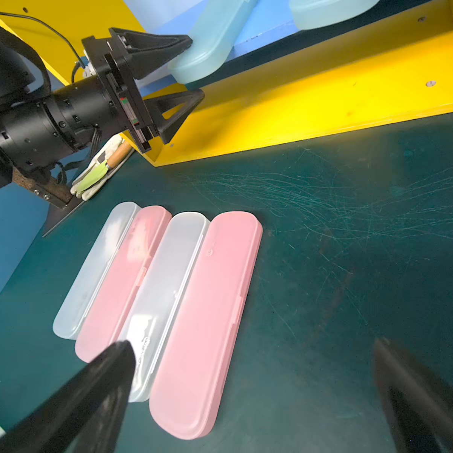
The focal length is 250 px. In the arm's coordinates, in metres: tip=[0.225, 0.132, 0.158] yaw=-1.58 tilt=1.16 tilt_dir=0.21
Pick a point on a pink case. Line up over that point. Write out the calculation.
Pink case: at (190, 379)
Spot straight below the gripper: (342, 392)
Error right in the image ≈ -0.141 m
Error up in the image ≈ 0.013 m
Image right, in the arm's axes = (cos(yaw), sin(yaw)) = (cos(-1.58), sin(-1.58)) = (-0.009, -1.000)
Image up, in the arm's axes = (-sin(yaw), cos(yaw)) = (1.000, -0.009)
Move = error right × image right + error up × image up = -0.141 × (-0.009, -1.000) + 0.013 × (1.000, -0.009) = (0.014, 0.141) m
Goal = tip + move = (0.225, 0.132) + (0.014, 0.141) = (0.239, 0.273) m
Distance to move = √(0.014² + 0.141²) = 0.142 m
Lined up before moving (within 0.02 m)? 0.142 ≥ 0.02, so no
